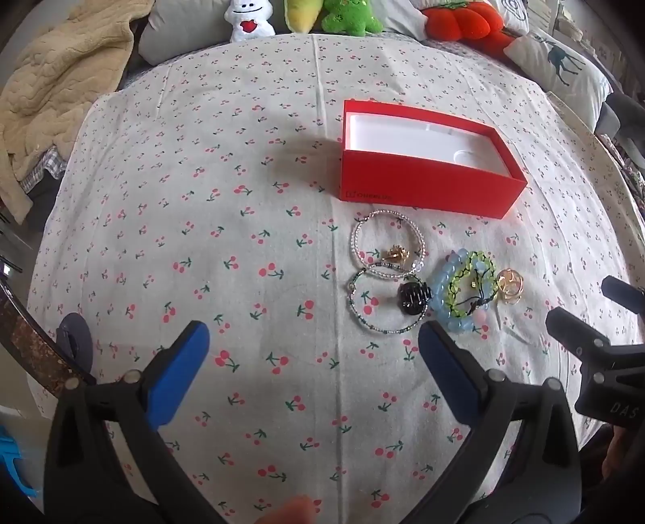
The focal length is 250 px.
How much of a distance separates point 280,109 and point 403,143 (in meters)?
0.167

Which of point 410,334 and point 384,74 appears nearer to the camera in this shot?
point 410,334

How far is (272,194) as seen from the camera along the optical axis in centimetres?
21.6

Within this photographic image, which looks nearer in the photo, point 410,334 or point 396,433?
point 396,433

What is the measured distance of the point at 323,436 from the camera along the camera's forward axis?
12.4 centimetres

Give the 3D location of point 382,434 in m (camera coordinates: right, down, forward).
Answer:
(0.045, 0.115, 0.122)

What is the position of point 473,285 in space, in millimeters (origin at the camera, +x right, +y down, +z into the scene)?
(135, 26, 174)

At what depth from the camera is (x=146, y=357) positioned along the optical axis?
15.3cm

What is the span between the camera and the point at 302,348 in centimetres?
15.6

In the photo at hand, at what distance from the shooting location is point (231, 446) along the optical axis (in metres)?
0.121

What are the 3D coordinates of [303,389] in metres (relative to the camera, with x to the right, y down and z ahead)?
(-0.005, 0.086, 0.141)

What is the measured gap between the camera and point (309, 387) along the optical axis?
0.141m

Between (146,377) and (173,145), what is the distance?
0.308 metres

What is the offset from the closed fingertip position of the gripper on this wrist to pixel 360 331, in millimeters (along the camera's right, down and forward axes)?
(34, 18, 31)

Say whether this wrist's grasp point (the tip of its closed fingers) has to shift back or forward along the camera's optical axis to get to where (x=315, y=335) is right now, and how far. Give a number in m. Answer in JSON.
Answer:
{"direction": "forward", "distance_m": 0.030}

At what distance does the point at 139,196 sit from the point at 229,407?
0.242 metres

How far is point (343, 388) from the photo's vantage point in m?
0.140

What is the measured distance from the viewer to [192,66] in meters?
0.335

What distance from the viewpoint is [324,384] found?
0.142 metres

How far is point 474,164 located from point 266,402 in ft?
0.882

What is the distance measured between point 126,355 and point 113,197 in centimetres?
20.6

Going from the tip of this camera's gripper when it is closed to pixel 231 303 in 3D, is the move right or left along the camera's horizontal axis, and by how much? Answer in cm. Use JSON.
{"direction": "left", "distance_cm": 5.9}

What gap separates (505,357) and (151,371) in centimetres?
22.1

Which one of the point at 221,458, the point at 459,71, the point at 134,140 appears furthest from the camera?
the point at 459,71

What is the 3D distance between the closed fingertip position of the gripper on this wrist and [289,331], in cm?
4.0

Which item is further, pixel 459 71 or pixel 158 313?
pixel 459 71

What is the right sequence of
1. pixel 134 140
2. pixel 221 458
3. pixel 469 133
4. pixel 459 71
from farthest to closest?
1. pixel 459 71
2. pixel 134 140
3. pixel 469 133
4. pixel 221 458
